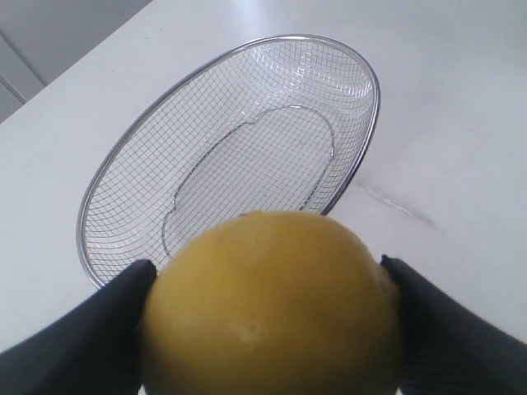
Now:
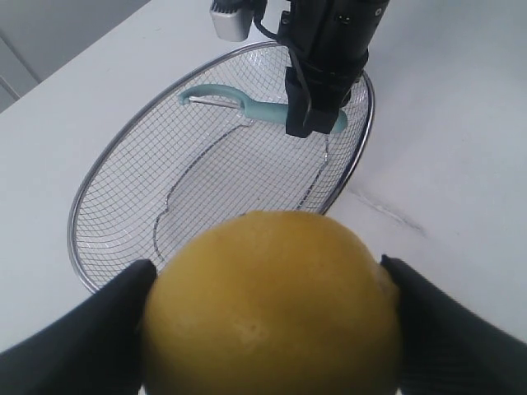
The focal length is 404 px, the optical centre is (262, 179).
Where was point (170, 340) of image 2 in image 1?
moved
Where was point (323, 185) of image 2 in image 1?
[329, 180]
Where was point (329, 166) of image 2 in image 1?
[336, 161]
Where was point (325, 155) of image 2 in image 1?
[331, 150]
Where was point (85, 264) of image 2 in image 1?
[94, 264]
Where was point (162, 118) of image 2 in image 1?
[167, 118]
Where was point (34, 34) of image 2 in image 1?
[38, 38]
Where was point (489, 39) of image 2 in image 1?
[495, 27]
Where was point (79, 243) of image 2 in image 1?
[88, 244]
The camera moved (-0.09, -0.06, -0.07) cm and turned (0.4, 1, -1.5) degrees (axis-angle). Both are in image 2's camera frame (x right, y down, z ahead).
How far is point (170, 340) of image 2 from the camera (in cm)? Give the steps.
Same point in image 1: it moved, so can't triangulate
Depth by eye ≈ 8.1 cm
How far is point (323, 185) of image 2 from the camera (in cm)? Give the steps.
Same point in image 1: (329, 180)
Lens distortion: small
Without the rotation = (329, 180) rotated by (-0.4, -1, 1.5) degrees = (322, 184)
Disparity in x = 322 − 323 = -1 px, too small to triangulate
Depth by eye ≈ 36.9 cm
